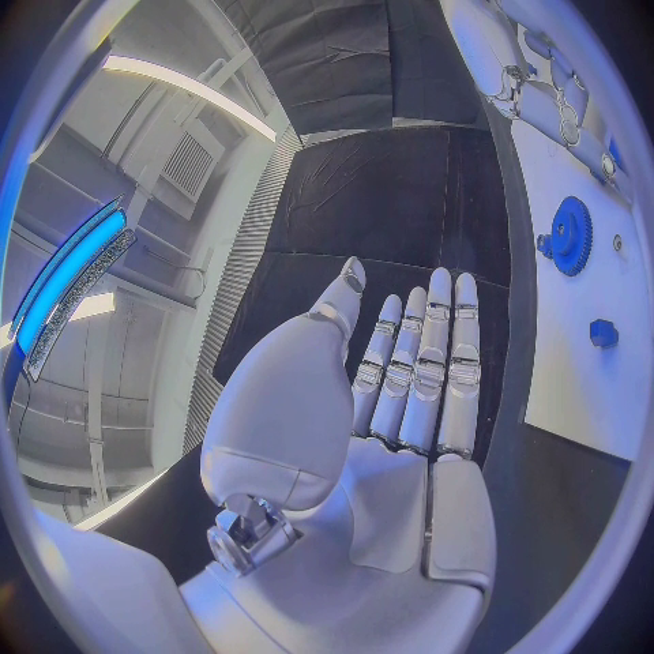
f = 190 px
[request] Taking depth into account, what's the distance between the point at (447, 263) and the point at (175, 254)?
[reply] 2.55 m
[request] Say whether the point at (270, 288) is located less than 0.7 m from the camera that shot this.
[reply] no
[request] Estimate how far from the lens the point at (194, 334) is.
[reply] 1.50 m
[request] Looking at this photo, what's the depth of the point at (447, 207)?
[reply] 0.61 m
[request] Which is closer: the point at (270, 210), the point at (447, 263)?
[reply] the point at (447, 263)
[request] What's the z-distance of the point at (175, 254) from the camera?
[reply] 1.67 m
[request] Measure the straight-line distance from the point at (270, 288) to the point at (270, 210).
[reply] 0.55 m
